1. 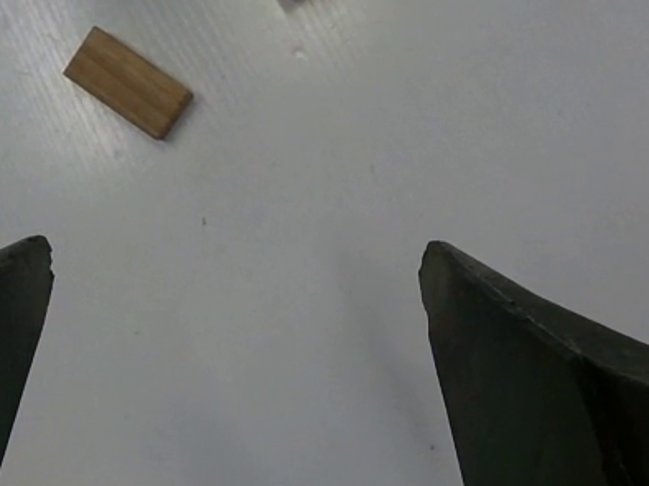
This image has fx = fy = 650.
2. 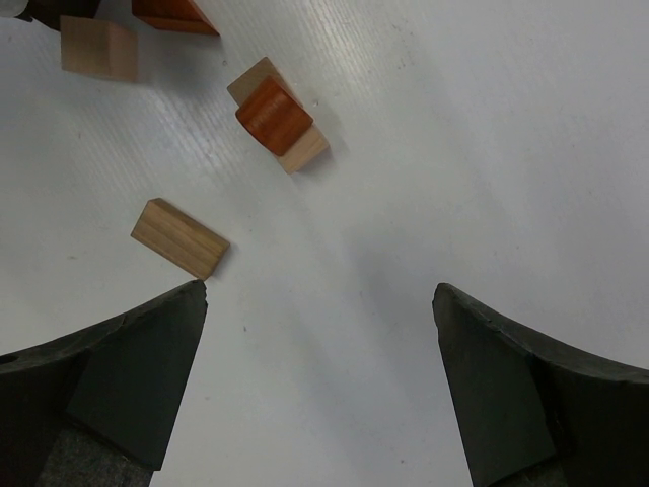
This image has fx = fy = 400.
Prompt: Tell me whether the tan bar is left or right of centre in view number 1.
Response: left

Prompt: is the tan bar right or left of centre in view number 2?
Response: left

